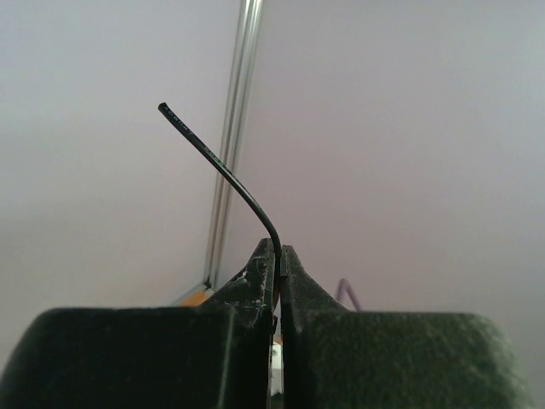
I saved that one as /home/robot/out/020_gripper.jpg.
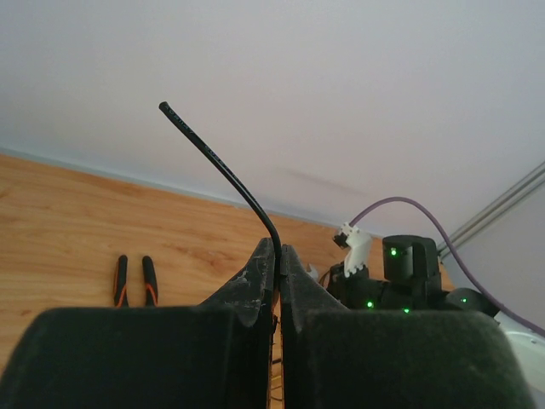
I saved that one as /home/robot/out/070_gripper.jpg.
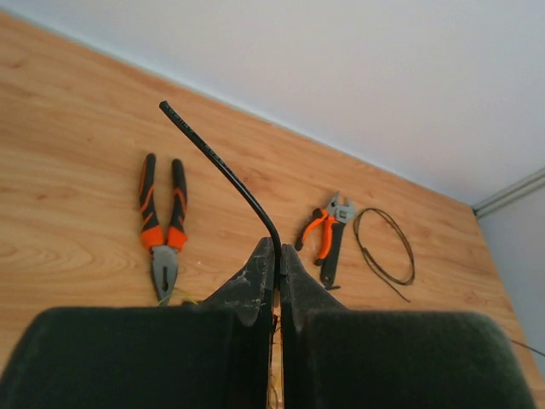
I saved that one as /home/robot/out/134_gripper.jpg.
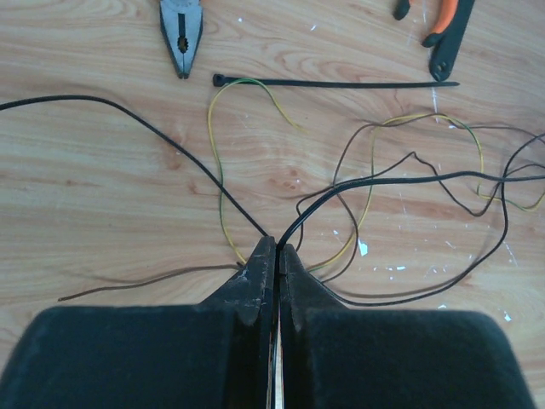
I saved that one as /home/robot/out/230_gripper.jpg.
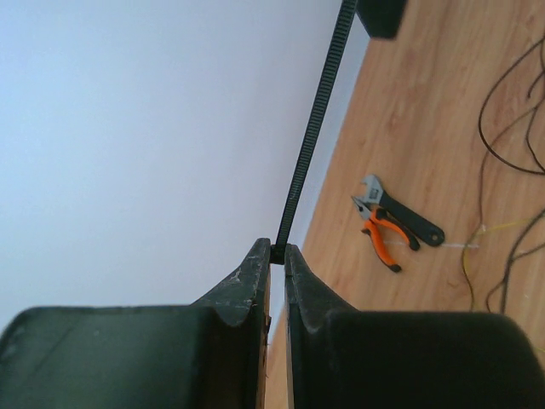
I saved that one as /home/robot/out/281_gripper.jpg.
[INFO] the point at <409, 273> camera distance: 43.0 cm.
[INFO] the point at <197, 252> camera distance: 61.2 cm.
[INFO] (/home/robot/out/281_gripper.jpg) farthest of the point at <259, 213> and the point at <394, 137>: The point at <259, 213>.
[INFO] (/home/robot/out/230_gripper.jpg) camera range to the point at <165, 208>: 22.6 cm.
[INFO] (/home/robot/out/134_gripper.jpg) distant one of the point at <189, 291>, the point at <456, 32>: The point at <456, 32>.
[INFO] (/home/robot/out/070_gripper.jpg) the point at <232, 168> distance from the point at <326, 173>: 20.5 cm.
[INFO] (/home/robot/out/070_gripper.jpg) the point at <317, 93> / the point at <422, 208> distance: 46.6 cm.
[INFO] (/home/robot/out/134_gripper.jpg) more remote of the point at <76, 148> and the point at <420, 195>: The point at <420, 195>.
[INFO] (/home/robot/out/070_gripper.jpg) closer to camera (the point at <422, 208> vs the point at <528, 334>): The point at <528, 334>.
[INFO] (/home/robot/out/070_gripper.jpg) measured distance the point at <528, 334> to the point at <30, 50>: 73.9 cm.
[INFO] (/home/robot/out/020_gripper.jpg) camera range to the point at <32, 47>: 39.3 cm.
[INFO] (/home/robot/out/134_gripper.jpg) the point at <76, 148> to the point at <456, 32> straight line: 58.8 cm.
